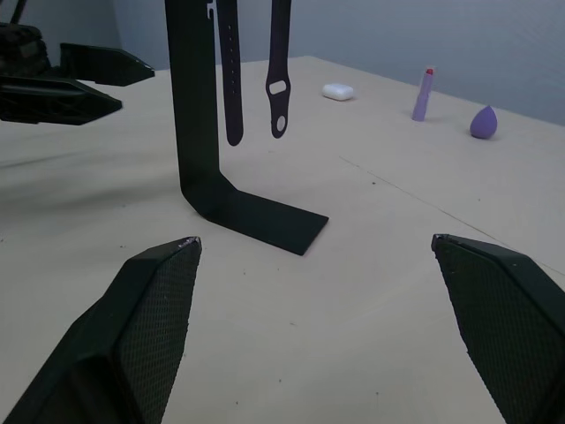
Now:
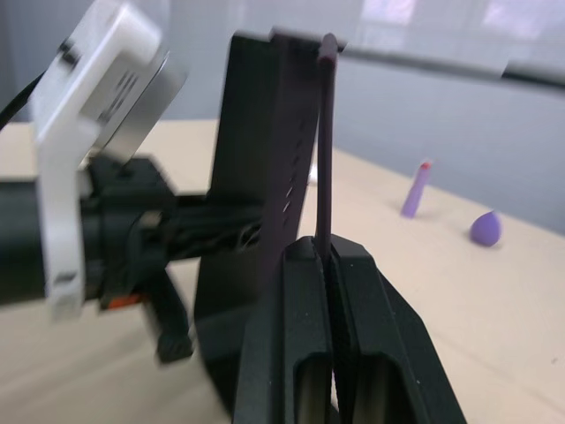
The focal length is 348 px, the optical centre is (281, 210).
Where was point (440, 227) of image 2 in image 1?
[447, 127]
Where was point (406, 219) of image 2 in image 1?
[416, 122]
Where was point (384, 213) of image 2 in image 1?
[395, 118]
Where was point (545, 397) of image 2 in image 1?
[451, 214]
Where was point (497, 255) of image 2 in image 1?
[492, 146]
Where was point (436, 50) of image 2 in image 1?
out of view
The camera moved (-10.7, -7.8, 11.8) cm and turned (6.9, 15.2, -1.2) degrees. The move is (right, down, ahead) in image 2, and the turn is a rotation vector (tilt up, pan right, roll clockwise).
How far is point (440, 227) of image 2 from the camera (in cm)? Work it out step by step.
Match in image 1: (447, 127)
Lens distortion: small
With the camera's turn undone = (447, 127) rotated by (-6.9, -15.2, 1.2) degrees = (343, 178)
Disparity in x = 343 - 440 = -97 px
Pixels from centre = 343 - 281 = 62 px
Depth = (focal length × move right - pixels from centre × move ahead) / disparity = (348 × (-10.7) - 62 × 11.8) / (-97) = (-3723.6 - 731.6) / (-97) = -4455.2 / (-97) = 45.9 cm
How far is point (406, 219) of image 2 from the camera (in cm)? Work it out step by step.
Match in image 1: (416, 122)
Lens distortion: small
With the camera's turn undone = (416, 122) rotated by (-6.9, -15.2, 1.2) degrees = (317, 171)
Disparity in x = 317 - 406 = -89 px
Pixels from centre = 317 - 281 = 36 px
Depth = (focal length × move right - pixels from centre × move ahead) / disparity = (348 × (-10.7) - 36 × 11.8) / (-89) = (-3723.6 - 424.8) / (-89) = -4148.4 / (-89) = 46.6 cm
